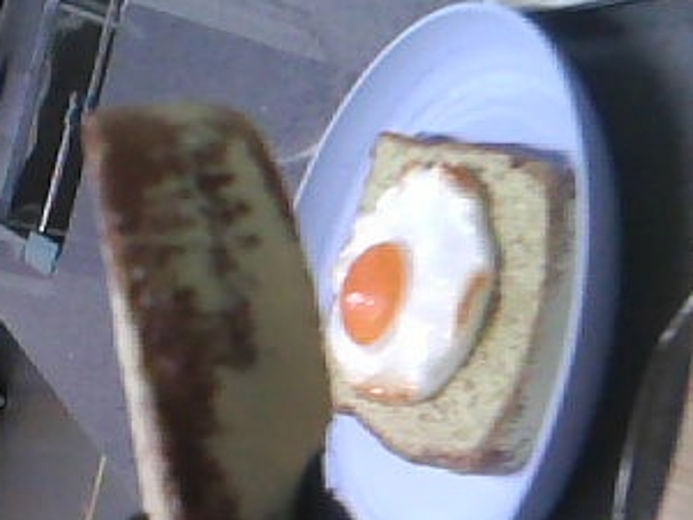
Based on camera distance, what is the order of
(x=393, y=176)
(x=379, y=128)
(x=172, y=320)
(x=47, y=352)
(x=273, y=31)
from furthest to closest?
(x=47, y=352)
(x=273, y=31)
(x=379, y=128)
(x=393, y=176)
(x=172, y=320)

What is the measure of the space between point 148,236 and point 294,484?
27mm

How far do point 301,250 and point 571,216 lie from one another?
0.774 ft

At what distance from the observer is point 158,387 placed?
0.101m

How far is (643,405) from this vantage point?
0.317m

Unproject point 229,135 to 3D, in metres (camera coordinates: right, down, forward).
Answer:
(-0.012, -0.013, 0.116)

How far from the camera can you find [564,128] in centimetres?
36.6

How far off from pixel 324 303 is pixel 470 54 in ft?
0.421

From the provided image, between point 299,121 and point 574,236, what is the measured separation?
30.2 centimetres

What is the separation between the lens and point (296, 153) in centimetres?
61.0

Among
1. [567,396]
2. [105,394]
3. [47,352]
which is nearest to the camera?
[567,396]

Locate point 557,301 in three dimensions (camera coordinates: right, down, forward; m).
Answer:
(0.059, 0.012, 0.332)

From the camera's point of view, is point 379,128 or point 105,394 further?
point 105,394

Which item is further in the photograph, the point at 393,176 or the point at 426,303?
the point at 393,176

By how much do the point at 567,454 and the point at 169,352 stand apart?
23.2cm

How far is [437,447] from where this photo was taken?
36.6 centimetres

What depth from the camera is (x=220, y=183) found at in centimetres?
11.2

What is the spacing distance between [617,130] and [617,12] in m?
0.043

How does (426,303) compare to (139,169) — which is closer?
(139,169)

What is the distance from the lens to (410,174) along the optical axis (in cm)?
41.3

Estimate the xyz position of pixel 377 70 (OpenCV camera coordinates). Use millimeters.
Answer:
(12, -76, 462)

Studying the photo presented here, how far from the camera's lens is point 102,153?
0.368 feet

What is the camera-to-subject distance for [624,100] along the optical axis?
0.365 meters
